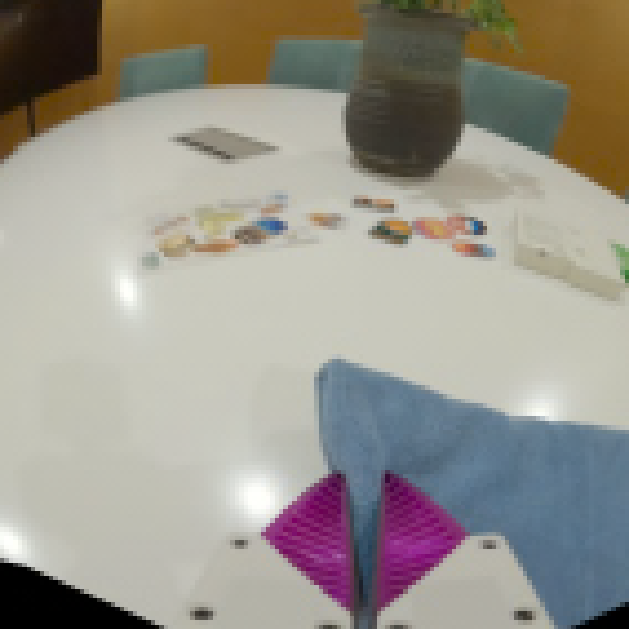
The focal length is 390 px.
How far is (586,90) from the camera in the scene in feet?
5.351

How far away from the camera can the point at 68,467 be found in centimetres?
21.9

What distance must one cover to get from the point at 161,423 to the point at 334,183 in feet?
1.449

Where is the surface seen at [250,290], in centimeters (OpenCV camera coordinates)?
(-6.2, -2.3, 36.9)

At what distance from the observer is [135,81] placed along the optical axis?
1563 millimetres

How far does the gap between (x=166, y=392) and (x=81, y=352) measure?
107 mm

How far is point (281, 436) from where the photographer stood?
250mm

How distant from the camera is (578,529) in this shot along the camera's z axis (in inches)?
6.34

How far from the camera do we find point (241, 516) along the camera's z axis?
0.678ft

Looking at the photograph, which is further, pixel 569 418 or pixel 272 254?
pixel 272 254

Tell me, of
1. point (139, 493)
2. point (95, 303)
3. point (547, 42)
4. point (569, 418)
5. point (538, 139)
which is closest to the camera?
point (139, 493)

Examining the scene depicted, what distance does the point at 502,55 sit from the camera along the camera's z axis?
1920 millimetres

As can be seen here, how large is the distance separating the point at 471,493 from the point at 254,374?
0.177 metres

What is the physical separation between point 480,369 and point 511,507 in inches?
5.19

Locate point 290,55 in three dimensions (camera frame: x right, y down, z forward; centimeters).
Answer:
(-15.9, -122.3, 153.5)

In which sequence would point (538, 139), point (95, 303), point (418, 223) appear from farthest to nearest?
1. point (538, 139)
2. point (418, 223)
3. point (95, 303)

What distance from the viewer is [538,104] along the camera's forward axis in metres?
1.089

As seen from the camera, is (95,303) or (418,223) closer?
(95,303)

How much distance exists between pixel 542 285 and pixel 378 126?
0.335 meters

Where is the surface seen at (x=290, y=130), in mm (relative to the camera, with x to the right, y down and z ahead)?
(-67, -426, 832)

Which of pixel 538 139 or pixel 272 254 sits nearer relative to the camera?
pixel 272 254

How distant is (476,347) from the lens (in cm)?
31.1

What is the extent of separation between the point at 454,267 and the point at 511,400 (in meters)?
0.181
